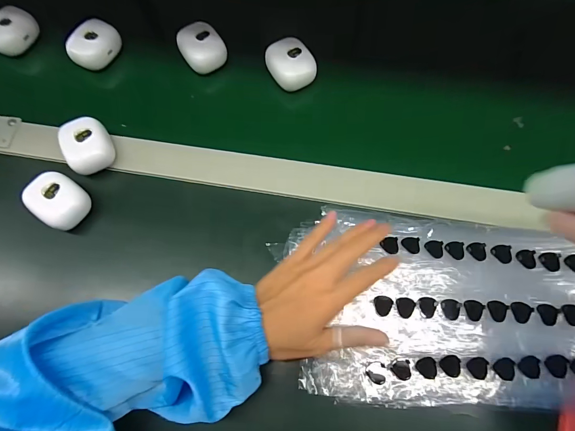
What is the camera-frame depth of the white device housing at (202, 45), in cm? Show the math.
Opposite edges: (187, 25), (216, 70)
True span across the view ~ 6.2 cm
Span in the image = sqrt((216 - 187)**2 + (70 - 25)**2) = 54 px
Focal length ~ 320 px
Distance from the camera = focal length * true span / span in the image = 320 * 6.2 / 54 = 36.7 cm
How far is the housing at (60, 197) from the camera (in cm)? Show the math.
Opposite edges: (32, 180), (81, 221)
True span across the view ~ 6.4 cm
Span in the image = sqrt((81 - 32)**2 + (221 - 180)**2) = 64 px
Distance from the camera = focal length * true span / span in the image = 320 * 6.4 / 64 = 32.0 cm
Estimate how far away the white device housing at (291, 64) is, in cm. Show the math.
Opposite edges: (275, 41), (305, 87)
True span across the view ~ 6.2 cm
Span in the image = sqrt((305 - 275)**2 + (87 - 41)**2) = 55 px
Distance from the camera = focal length * true span / span in the image = 320 * 6.2 / 55 = 36.1 cm
